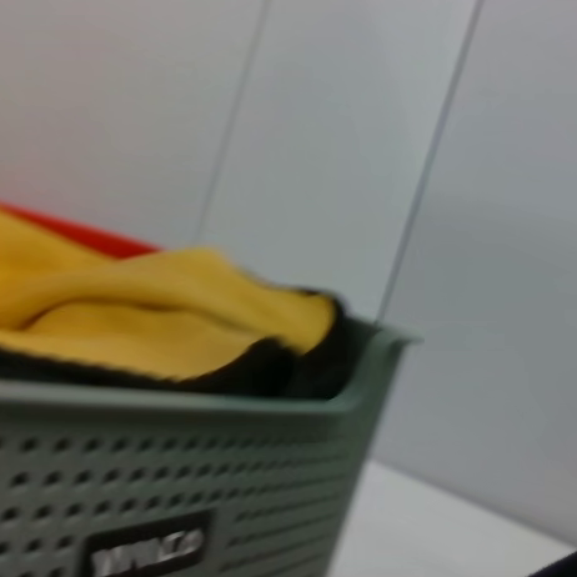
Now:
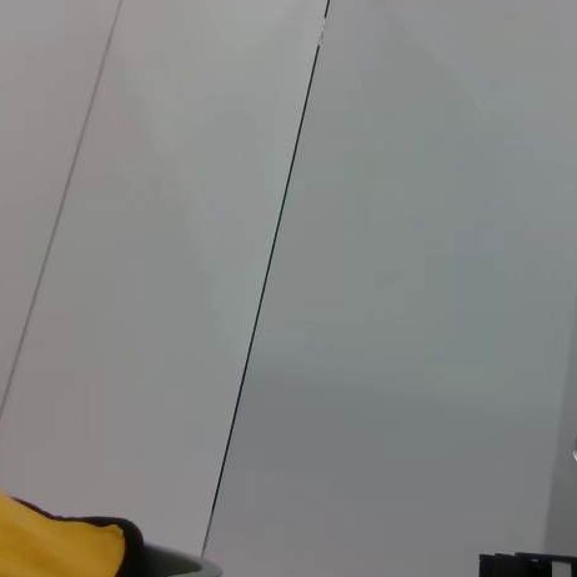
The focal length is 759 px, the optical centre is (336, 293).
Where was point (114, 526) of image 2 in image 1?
[319, 296]
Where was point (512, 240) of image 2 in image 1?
out of view
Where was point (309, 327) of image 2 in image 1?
[485, 164]
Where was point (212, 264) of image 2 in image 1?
[398, 87]
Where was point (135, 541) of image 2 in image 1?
[339, 310]
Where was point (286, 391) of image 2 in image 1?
[455, 226]
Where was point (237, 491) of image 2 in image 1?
[399, 315]
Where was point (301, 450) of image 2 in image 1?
[464, 284]
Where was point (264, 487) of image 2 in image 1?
[424, 314]
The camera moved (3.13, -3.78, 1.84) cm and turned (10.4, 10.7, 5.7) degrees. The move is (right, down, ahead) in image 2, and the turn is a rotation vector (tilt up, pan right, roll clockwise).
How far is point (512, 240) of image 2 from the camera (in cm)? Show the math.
Match in image 1: out of view, so can't triangulate
Estimated depth ≈ 93.3 cm
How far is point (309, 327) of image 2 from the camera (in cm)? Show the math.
Match in image 1: (485, 164)
Lens distortion: small
Corrected for the turn = (485, 164) rotated by (-10.4, -10.7, -5.7) degrees = (334, 297)
Shift in y = 297 - 327 = -30 px
Pixels from centre = 297 - 293 = 4 px
Depth = (focal length · move down - pixels from centre · move ahead) / shift = (759 · (-3.78) - 4 · 1.84) / (-30) = (-2869.02 - 7.36) / (-30) = -2876.38 / (-30) = 95.9 cm
